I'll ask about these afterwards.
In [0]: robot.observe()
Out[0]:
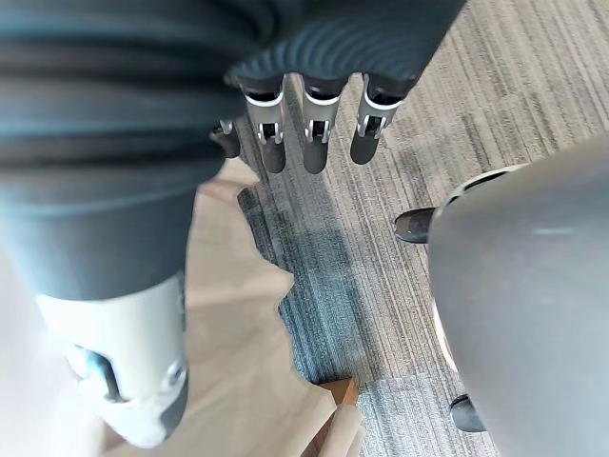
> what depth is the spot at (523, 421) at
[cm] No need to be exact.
13
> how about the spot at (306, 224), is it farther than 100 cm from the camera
no
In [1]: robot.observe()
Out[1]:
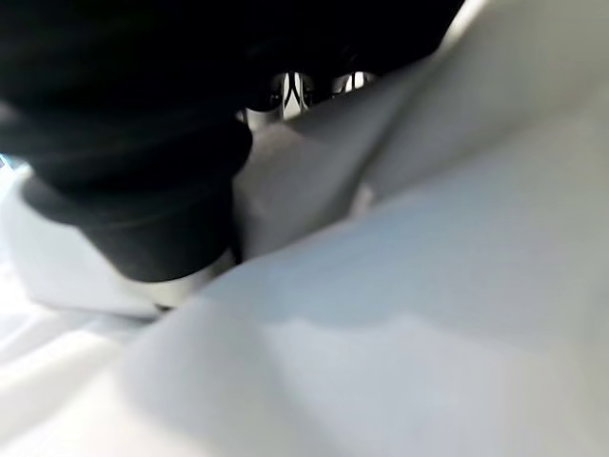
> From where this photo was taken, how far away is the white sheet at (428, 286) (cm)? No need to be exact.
9
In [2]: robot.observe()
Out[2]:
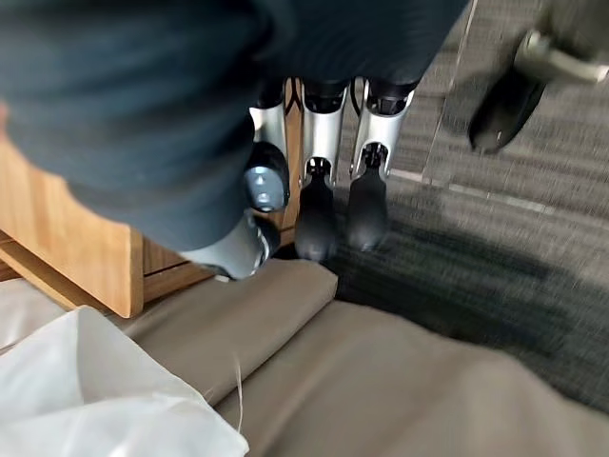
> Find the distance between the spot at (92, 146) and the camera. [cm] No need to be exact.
4
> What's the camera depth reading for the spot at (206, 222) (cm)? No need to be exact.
6
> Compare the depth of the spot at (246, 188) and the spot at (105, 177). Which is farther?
spot at (246, 188)
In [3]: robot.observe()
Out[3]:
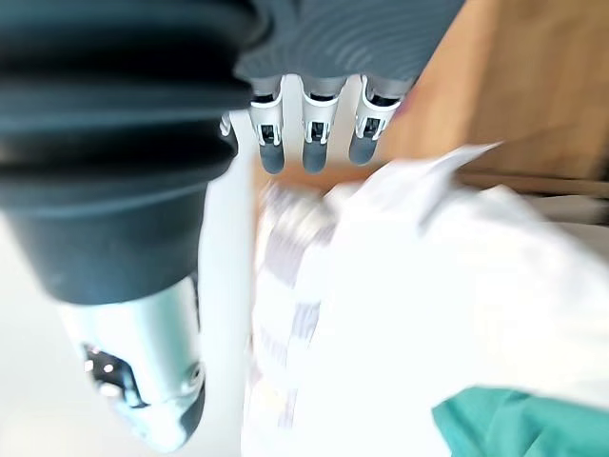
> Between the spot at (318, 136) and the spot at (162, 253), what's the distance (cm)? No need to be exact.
12
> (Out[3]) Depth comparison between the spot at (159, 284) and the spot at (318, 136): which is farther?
spot at (318, 136)
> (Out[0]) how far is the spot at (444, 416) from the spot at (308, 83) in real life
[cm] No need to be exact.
64
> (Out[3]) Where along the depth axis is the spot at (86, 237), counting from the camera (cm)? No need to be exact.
6
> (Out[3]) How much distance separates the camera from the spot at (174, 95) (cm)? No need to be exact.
5
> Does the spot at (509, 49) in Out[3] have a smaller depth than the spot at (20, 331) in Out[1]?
no
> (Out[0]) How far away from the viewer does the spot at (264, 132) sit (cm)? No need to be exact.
16
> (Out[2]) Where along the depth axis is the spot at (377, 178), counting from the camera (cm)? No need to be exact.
12
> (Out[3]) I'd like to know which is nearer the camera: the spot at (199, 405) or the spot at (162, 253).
spot at (162, 253)
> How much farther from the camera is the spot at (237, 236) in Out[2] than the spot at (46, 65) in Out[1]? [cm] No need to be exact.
3
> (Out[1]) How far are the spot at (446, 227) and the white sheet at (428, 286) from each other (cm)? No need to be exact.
2
